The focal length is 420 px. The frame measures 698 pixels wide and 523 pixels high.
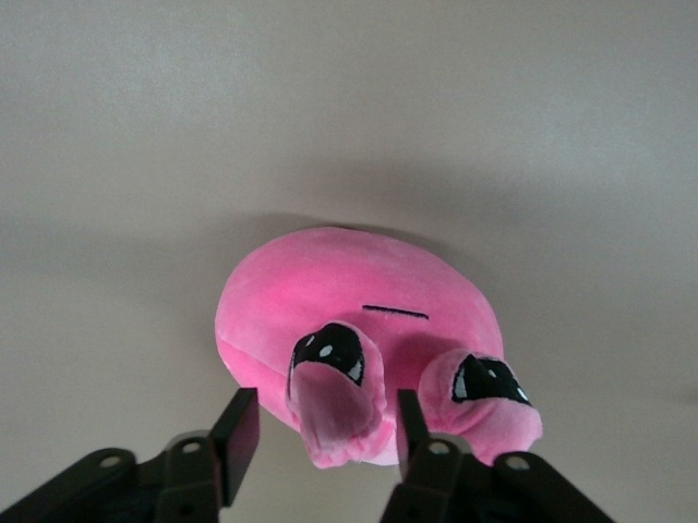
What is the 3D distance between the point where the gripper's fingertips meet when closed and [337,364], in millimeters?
24

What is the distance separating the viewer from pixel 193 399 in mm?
358

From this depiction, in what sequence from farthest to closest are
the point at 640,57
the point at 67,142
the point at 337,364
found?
1. the point at 640,57
2. the point at 67,142
3. the point at 337,364

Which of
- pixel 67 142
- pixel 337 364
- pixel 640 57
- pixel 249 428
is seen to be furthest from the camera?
pixel 640 57

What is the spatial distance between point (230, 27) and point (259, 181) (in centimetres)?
10.0

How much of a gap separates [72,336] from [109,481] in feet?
0.914

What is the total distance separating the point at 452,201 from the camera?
326mm

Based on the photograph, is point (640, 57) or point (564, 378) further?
point (564, 378)

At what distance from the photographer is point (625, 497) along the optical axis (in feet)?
1.484

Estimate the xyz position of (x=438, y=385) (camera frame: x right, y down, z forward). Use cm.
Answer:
(3.7, 5.1, 18.1)

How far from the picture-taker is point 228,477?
0.124 meters

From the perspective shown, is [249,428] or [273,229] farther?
[273,229]

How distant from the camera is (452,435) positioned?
0.133 m

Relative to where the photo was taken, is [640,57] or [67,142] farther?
[640,57]

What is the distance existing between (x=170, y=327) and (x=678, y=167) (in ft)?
1.400

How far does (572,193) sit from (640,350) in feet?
0.577

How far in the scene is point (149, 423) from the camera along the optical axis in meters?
0.362

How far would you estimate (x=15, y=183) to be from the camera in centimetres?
28.9

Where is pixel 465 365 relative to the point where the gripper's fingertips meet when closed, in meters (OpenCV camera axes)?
(0.059, -0.019, 0.019)

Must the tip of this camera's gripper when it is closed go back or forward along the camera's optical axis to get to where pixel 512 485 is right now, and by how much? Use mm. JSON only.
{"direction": "back", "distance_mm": 66}

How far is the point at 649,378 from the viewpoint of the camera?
403 millimetres

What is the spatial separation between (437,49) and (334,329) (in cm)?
21.6

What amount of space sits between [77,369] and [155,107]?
0.218m

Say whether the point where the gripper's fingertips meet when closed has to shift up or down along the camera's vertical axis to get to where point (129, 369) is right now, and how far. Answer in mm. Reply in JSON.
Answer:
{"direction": "down", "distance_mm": 23}

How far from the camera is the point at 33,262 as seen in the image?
12.10 inches

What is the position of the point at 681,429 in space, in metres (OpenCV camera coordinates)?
(0.336, 0.168, 0.429)

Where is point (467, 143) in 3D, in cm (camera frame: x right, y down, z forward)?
(8.5, -9.1, 31.3)
